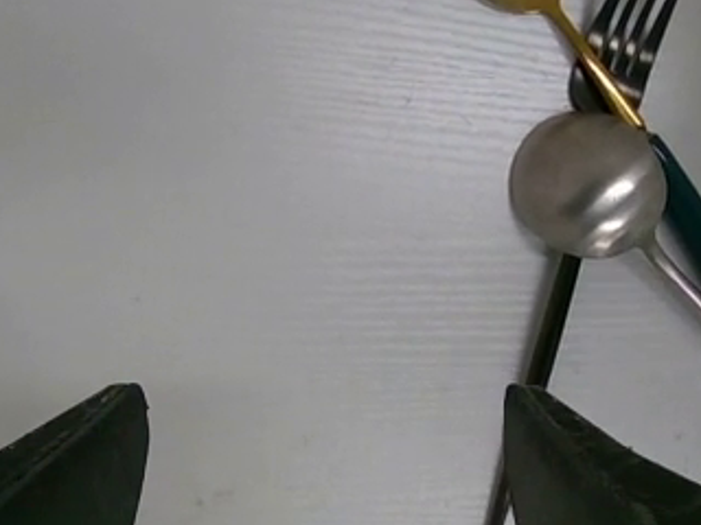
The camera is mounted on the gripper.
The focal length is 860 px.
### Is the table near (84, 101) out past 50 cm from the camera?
no

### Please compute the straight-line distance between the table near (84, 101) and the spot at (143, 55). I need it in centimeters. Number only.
2.3

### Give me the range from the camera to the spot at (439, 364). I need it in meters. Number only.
0.295

